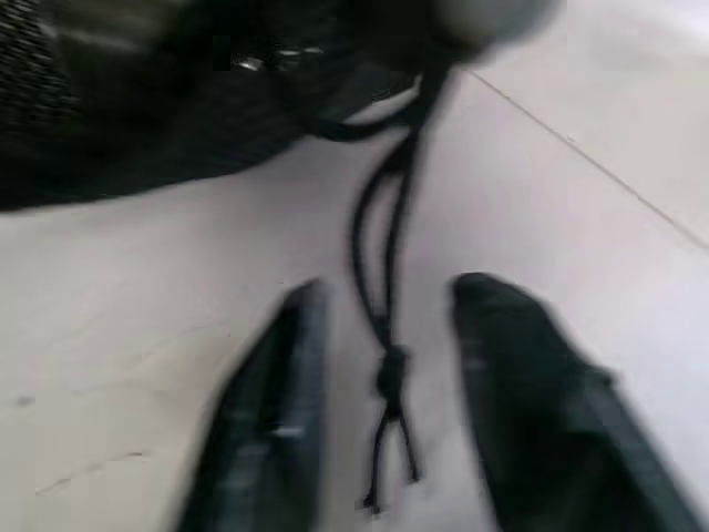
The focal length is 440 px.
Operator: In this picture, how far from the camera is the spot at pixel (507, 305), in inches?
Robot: Approximately 3.1 in.
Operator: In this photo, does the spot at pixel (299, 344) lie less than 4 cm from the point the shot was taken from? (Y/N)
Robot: N.
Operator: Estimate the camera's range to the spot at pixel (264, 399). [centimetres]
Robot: I'd estimate 6.3 cm.
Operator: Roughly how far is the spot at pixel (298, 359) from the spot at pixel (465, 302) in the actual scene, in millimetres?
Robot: I'd say 38 mm.
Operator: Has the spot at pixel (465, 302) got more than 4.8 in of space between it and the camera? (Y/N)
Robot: N.
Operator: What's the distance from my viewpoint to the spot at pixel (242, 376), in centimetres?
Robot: 7.1 cm, roughly.
